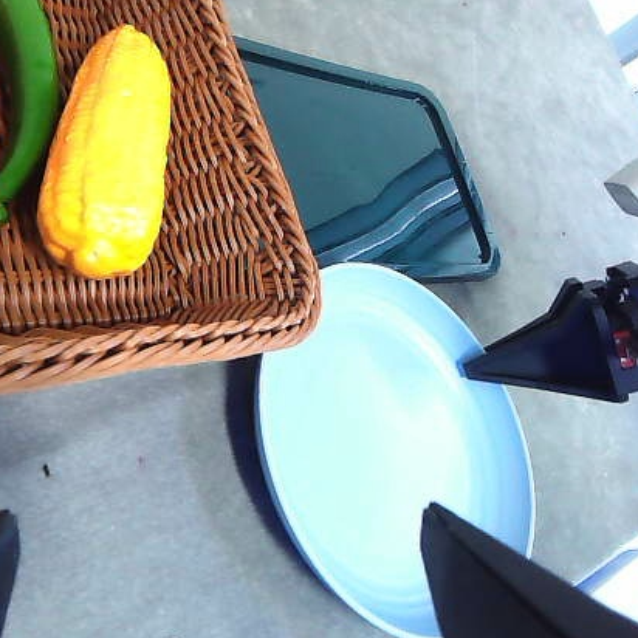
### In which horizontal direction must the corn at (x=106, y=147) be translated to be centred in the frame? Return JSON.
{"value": "right"}

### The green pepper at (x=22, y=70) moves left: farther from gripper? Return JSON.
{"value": true}

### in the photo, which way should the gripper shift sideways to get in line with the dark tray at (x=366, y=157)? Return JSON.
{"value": "right"}

